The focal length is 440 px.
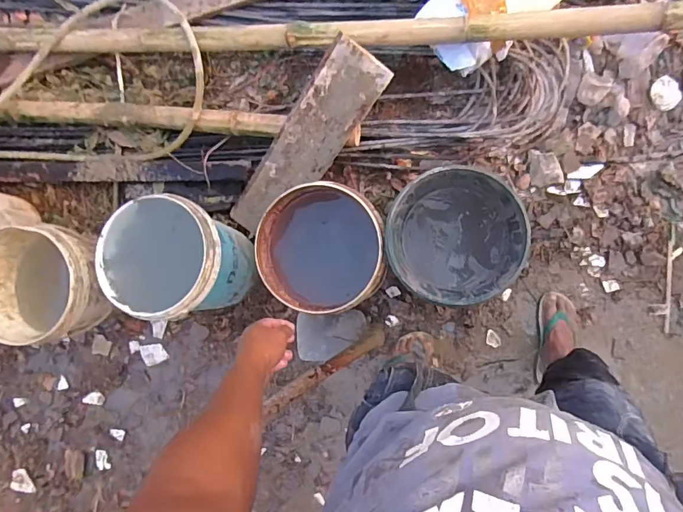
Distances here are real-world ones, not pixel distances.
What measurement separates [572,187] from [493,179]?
443mm

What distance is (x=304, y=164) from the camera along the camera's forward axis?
1.26m

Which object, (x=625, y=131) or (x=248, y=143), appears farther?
(x=248, y=143)

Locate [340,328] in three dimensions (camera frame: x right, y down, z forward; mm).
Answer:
(0, 221, 1351)

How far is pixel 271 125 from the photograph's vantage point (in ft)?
4.07

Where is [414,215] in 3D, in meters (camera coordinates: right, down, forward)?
(0.194, -0.105, 1.140)

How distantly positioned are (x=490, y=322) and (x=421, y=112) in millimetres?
658

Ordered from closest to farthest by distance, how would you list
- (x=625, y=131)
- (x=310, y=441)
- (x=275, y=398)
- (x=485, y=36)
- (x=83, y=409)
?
(x=275, y=398) < (x=485, y=36) < (x=625, y=131) < (x=310, y=441) < (x=83, y=409)

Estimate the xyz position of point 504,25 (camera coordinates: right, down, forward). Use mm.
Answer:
(380, -534, 995)

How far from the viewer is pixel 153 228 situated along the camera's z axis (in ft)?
4.00

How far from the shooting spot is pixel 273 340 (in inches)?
24.84

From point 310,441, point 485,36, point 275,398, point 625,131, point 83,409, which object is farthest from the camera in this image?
point 83,409

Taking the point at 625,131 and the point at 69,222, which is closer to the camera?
the point at 625,131

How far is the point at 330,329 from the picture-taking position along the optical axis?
1.35m

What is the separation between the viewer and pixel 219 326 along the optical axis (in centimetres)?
142.9

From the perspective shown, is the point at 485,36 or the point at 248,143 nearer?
the point at 485,36

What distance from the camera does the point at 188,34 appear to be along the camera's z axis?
4.090 ft

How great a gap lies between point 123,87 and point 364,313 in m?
1.06

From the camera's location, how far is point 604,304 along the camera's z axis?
1.20m

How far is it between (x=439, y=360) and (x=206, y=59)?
1.20 metres

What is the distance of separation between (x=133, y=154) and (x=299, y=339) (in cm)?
80.9

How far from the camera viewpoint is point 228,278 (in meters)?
1.23

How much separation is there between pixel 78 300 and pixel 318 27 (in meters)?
0.95
